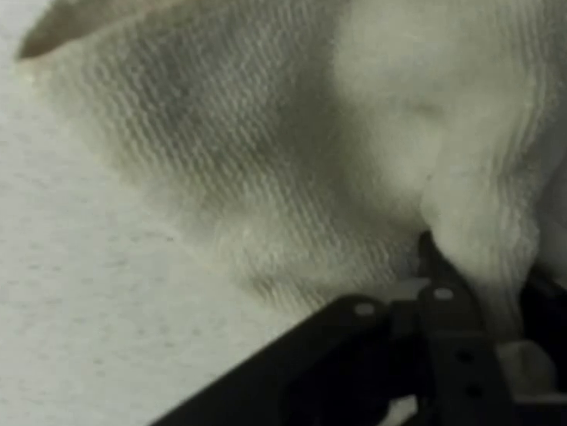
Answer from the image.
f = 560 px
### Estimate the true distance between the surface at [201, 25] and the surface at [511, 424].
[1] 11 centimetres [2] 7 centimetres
1

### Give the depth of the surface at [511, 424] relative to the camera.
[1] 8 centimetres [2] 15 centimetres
1

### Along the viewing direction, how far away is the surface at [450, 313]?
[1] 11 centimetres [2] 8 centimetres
1

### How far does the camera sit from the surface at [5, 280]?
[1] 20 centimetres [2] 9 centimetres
1

